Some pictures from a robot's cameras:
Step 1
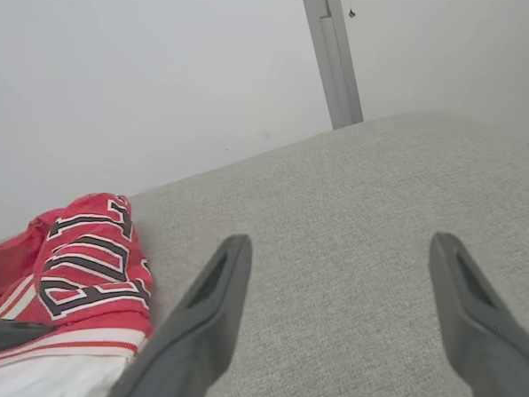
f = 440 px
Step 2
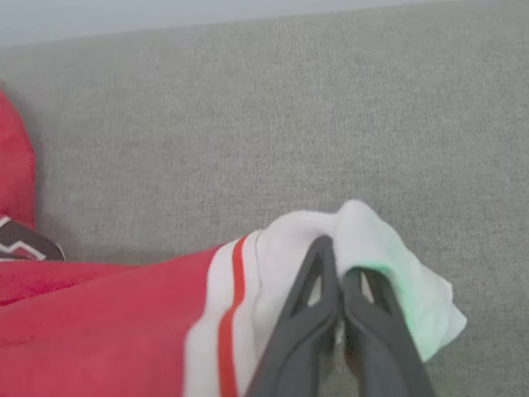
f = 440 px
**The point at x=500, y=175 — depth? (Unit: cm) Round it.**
24cm

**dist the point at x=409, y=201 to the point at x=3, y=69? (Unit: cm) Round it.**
32cm

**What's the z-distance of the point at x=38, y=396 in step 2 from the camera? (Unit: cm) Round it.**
17cm

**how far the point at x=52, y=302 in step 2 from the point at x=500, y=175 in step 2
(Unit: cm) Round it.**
23cm

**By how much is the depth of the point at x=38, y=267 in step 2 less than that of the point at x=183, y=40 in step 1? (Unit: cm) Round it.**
37cm

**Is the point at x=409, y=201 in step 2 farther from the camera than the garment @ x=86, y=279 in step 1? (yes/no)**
no

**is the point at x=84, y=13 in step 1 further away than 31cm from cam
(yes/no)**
yes

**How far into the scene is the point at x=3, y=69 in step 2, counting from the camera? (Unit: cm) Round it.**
36cm

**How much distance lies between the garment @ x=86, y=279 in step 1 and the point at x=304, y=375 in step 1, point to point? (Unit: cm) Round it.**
14cm

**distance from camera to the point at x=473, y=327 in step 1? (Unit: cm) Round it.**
7cm

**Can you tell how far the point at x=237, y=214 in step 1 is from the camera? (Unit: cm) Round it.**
37cm

